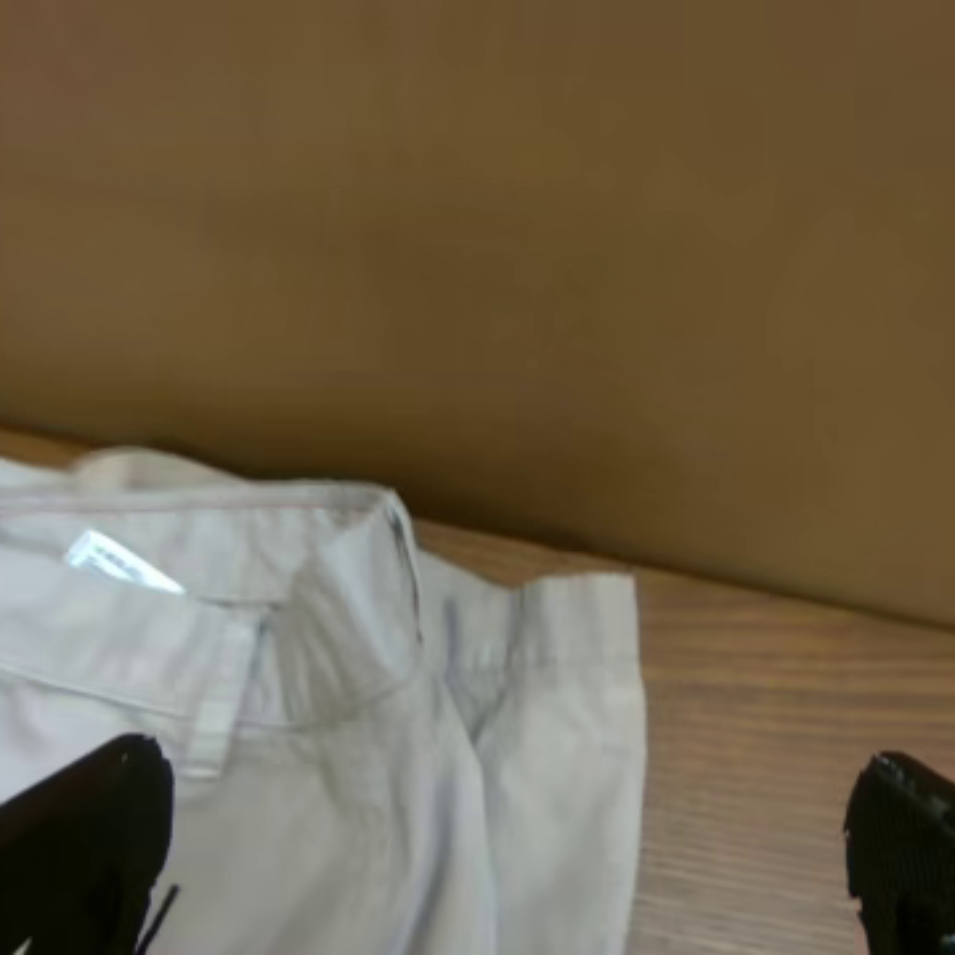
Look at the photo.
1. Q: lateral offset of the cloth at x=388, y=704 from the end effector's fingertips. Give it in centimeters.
left 3.8
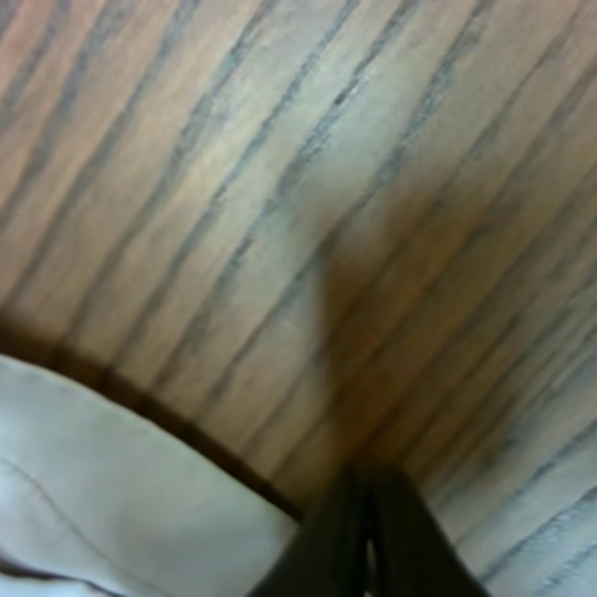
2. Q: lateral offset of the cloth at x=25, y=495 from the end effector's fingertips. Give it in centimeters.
left 6.1
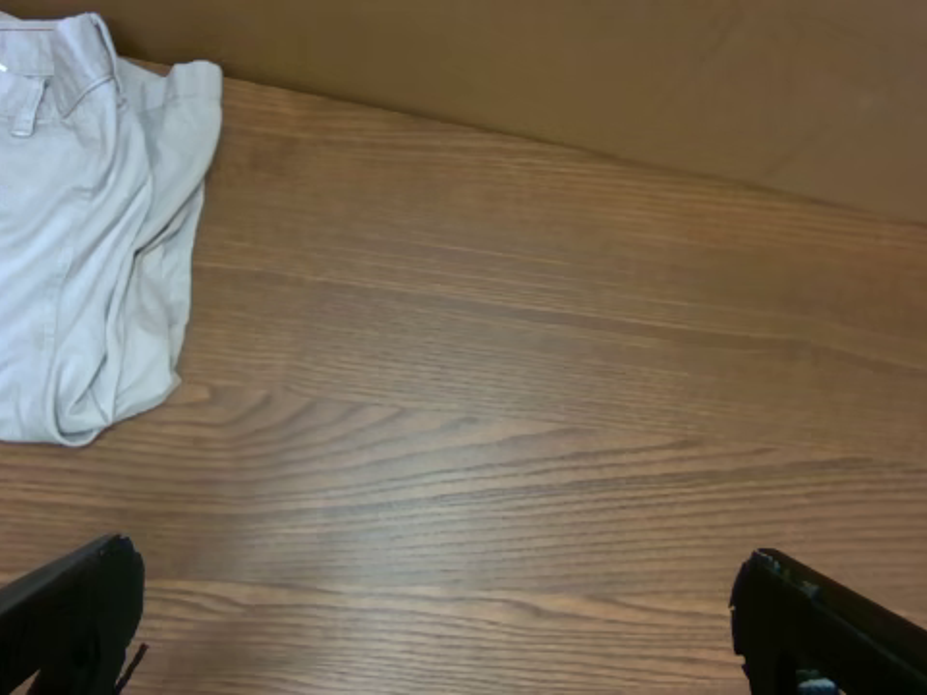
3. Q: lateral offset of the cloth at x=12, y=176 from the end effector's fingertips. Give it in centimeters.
left 27.7
